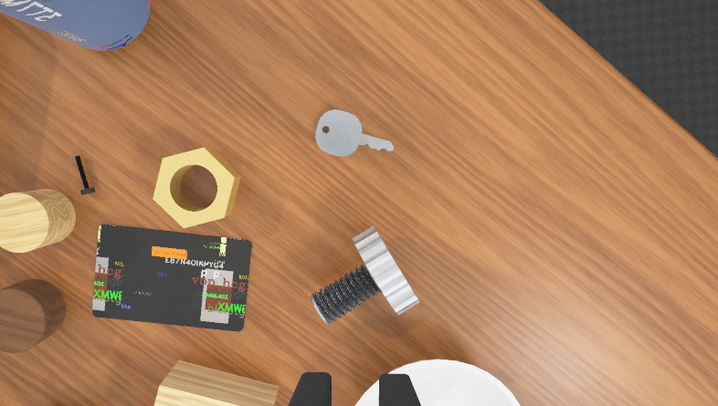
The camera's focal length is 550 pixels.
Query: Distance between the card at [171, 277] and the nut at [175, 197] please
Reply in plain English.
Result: distance from the card at [171, 277] to the nut at [175, 197] is roughly 0.05 metres
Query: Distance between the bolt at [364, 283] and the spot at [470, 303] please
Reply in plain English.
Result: distance from the bolt at [364, 283] to the spot at [470, 303] is roughly 0.07 metres
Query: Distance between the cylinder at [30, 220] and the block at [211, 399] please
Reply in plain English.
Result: distance from the cylinder at [30, 220] to the block at [211, 399] is roughly 0.13 metres
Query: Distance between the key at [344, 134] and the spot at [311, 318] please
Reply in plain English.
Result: distance from the key at [344, 134] to the spot at [311, 318] is roughly 0.11 metres
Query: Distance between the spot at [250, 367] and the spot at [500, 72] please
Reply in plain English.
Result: distance from the spot at [250, 367] to the spot at [500, 72] is roughly 0.22 metres
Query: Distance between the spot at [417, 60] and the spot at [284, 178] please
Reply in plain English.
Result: distance from the spot at [417, 60] to the spot at [284, 178] is roughly 0.10 metres
